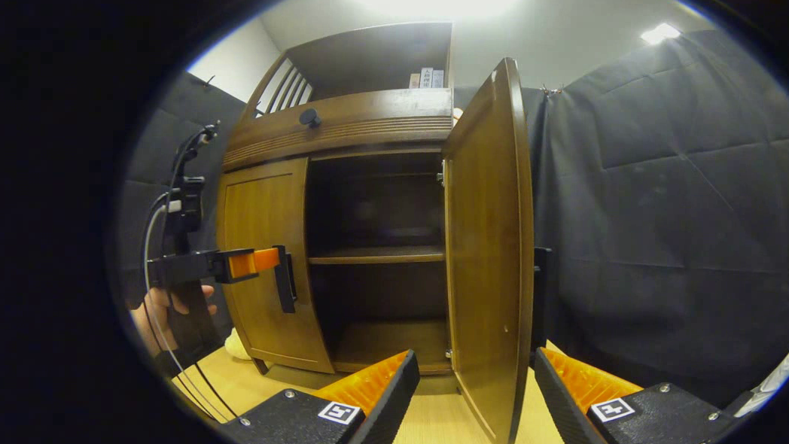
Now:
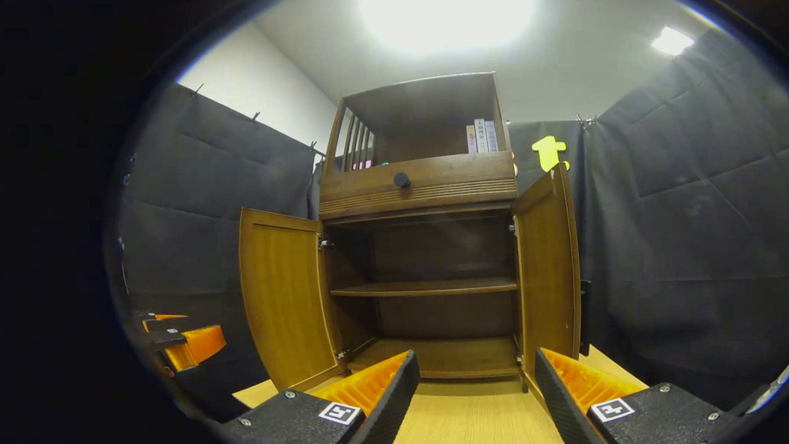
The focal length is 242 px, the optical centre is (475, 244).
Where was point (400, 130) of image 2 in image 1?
[342, 85]
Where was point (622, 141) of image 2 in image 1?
[589, 110]
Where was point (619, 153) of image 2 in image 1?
[583, 123]
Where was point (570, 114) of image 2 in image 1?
[534, 84]
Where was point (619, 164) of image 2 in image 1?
[581, 134]
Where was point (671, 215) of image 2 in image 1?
[640, 190]
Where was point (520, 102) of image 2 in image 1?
[479, 67]
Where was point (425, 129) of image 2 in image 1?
[369, 83]
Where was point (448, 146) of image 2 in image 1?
hidden
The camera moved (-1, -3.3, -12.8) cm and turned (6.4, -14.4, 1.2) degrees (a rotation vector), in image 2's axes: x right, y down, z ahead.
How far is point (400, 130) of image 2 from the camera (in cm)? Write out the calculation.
In image 1: (342, 85)
Lens distortion: too large to triangulate
Depth ≈ 97.2 cm
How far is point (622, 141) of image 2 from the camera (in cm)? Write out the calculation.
In image 1: (589, 110)
Lens distortion: too large to triangulate
Depth ≈ 83.5 cm
